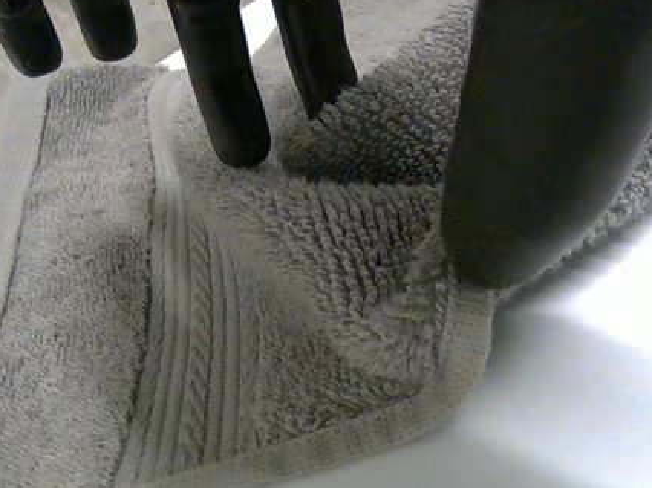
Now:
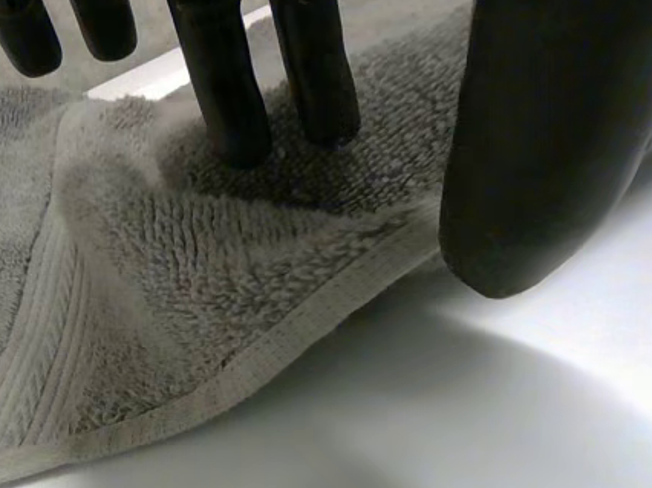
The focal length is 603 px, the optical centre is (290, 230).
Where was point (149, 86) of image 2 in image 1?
hidden
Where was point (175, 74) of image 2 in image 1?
hidden
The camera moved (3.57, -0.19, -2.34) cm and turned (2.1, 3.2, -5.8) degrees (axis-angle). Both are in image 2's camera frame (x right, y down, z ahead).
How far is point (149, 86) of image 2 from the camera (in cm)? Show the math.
Same point in image 1: hidden, so can't triangulate
Estimated depth ≈ 58.6 cm
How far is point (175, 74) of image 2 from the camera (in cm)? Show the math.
Same point in image 1: hidden, so can't triangulate
Estimated depth ≈ 59.7 cm
